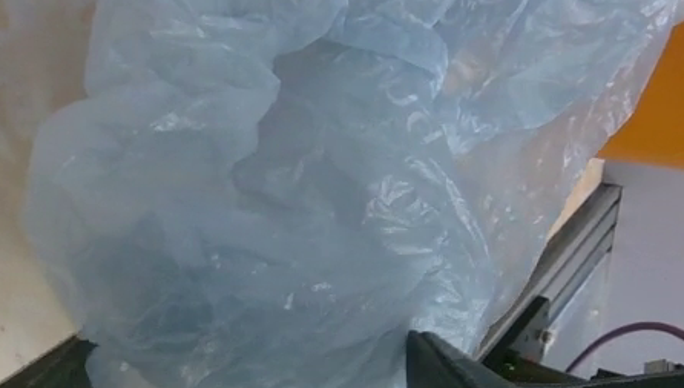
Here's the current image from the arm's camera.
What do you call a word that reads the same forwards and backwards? A palindrome
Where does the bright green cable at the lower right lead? The cable at the lower right is purple, not green, and where it leads can't be seen.
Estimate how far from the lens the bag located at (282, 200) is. 13.7 centimetres
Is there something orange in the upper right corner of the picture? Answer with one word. Yes
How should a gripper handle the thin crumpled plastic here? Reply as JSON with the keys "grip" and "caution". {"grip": "pinch a gathered fold gently", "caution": "move slowly so the thin plastic doesn't tear or snag"}
